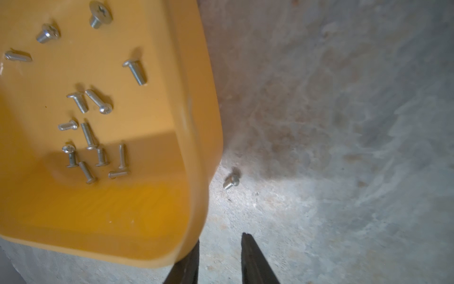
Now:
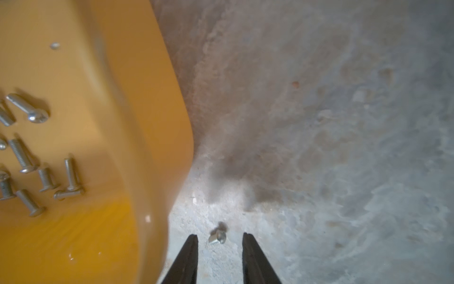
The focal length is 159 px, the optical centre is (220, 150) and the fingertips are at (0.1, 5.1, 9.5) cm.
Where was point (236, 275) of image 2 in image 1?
[252, 225]
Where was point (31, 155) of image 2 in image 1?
[94, 136]
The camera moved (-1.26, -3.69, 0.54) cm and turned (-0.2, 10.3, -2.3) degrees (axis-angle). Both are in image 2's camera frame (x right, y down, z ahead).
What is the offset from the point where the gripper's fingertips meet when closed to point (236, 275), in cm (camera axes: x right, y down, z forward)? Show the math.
In image 1: (252, 225)
Lens distortion: small
Corrected for the turn = (252, 225) rotated by (0.2, -10.3, 2.3) degrees = (220, 224)
Parallax in y = 224 - 275 = -51 px
Pixels from centre = 224 - 150 = 74 px
Depth = (focal length × move down - pixels from centre × move ahead) / parallax = (159 × (-3.69) - 74 × 0.54) / (-51) = (-586.71 - 39.96) / (-51) = -626.67 / (-51) = 12.3 cm
Right of the camera ≈ 1.2 cm
Down from the camera ≈ 9.0 cm
From the fingertips = (right, down, depth) - fingertips = (1.2, 9.0, 12.3) - (0.1, 5.1, 9.5) = (1.1, 3.9, 2.8) cm
Is that point where the fingertips would close? no
